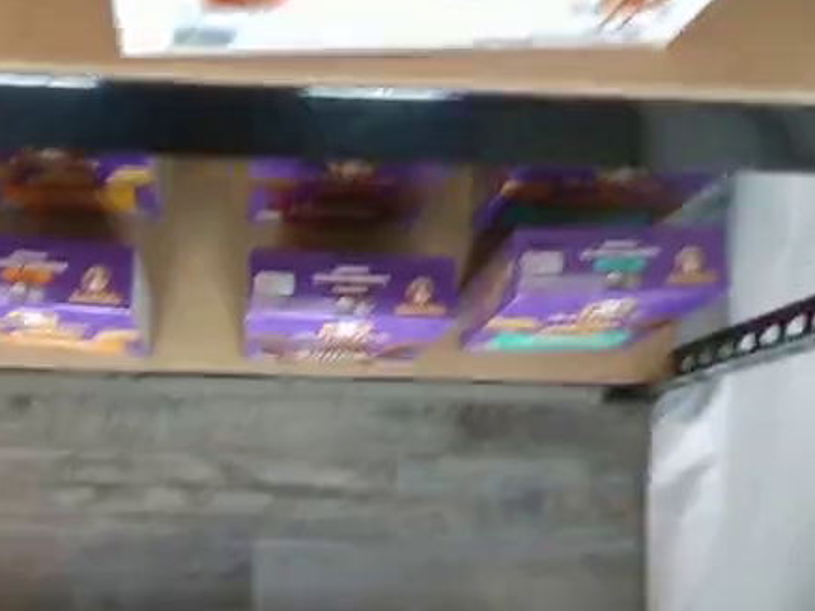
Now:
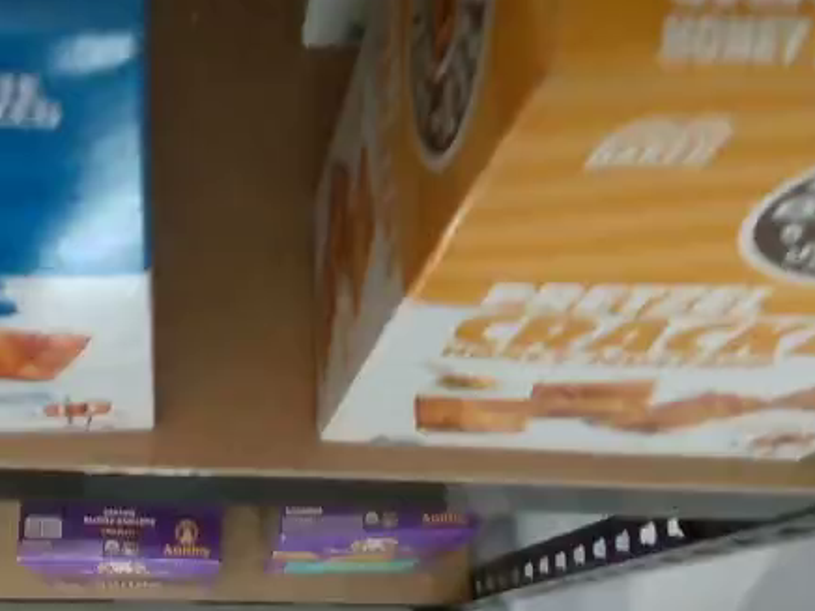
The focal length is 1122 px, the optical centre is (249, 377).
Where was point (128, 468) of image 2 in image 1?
[644, 94]
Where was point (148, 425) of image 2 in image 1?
[672, 43]
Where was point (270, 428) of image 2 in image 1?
[800, 52]
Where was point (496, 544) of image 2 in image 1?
[702, 322]
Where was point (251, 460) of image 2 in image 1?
[781, 87]
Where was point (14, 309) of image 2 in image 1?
out of view
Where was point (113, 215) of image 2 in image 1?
out of view
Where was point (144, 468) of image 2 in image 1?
[663, 93]
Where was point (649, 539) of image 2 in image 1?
out of view
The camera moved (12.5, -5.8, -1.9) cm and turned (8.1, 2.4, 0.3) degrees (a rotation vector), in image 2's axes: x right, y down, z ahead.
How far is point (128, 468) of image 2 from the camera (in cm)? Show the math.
Same point in image 1: (644, 94)
Lens distortion: small
Corrected for the turn = (644, 94) rotated by (-8.1, -2.4, -0.3) degrees = (582, 259)
Parallax in x = 582 - 128 = 454 px
Pixels from centre = 582 - 249 = 333 px
Depth = (focal length × move right - pixels from centre × move ahead) / parallax = (1122 × 12.5 - 333 × (-1.9)) / 454 = (14025 - (-632.7)) / 454 = 14657.7 / 454 = 32.3 cm
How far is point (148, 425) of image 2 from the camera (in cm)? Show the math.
Same point in image 1: (672, 43)
Lens distortion: small
Corrected for the turn = (672, 43) rotated by (-8.1, -2.4, -0.3) degrees = (606, 211)
Parallax in x = 606 - 148 = 458 px
Pixels from centre = 606 - 249 = 357 px
Depth = (focal length × move right - pixels from centre × move ahead) / parallax = (1122 × 12.5 - 357 × (-1.9)) / 458 = (14025 - (-678.3)) / 458 = 14703.3 / 458 = 32.1 cm
